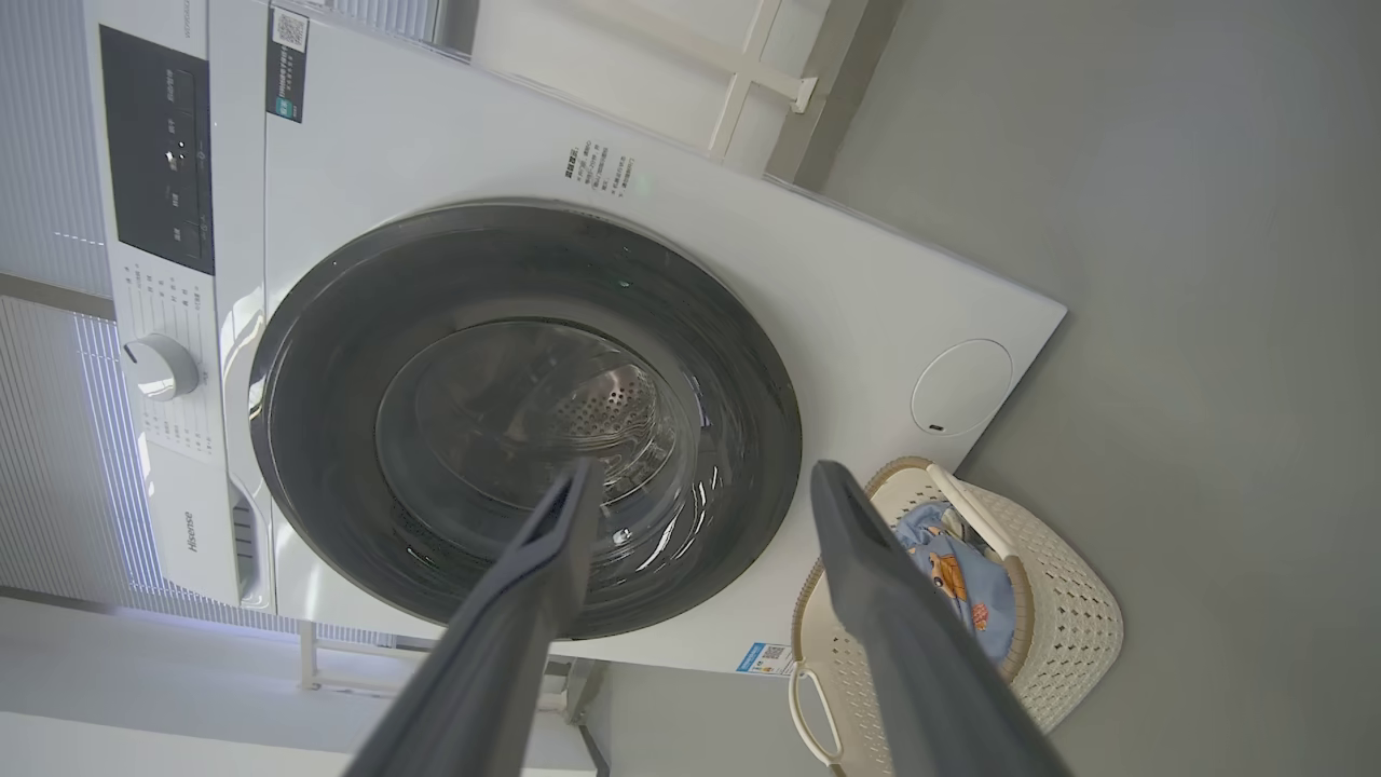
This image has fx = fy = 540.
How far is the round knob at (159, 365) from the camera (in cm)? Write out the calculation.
True size ≈ 5.5 cm
Edges: (148, 335), (171, 399)
Size in the image = √((171 − 148)² + (399 − 335)²) = 68 px
Distance = focal length × true size ÷ size in the image = 540 × 5.5 ÷ 68 = 43.7 cm
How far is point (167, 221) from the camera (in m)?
0.377
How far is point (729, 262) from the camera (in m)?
0.431
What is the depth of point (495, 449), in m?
0.547
